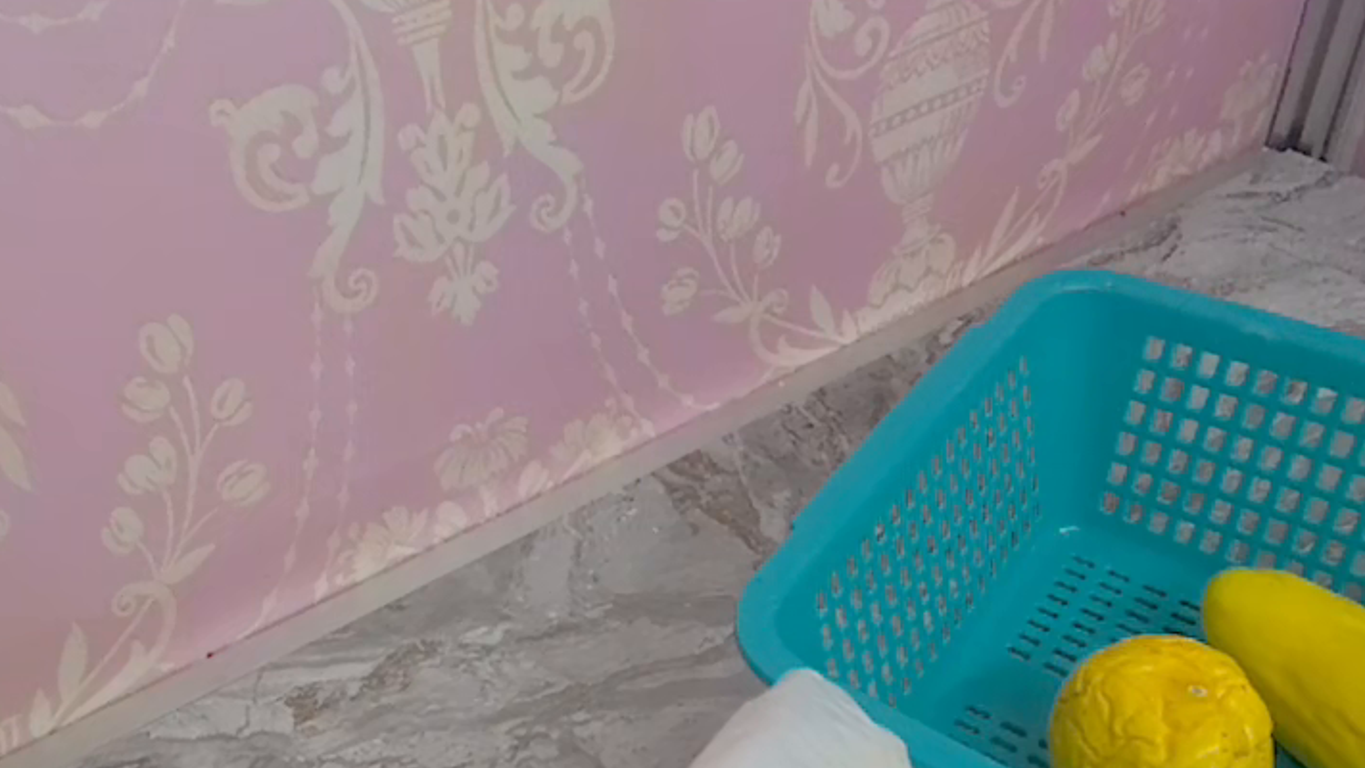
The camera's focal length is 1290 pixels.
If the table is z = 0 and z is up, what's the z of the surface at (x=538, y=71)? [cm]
Its height is 19.5 cm.
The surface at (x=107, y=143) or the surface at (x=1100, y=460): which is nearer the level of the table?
The surface at (x=1100, y=460) is lower.
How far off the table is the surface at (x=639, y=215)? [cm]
Its height is 11.4 cm.
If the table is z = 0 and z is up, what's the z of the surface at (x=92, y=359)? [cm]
It's 14.6 cm up.
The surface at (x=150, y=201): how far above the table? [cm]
Its height is 19.8 cm.
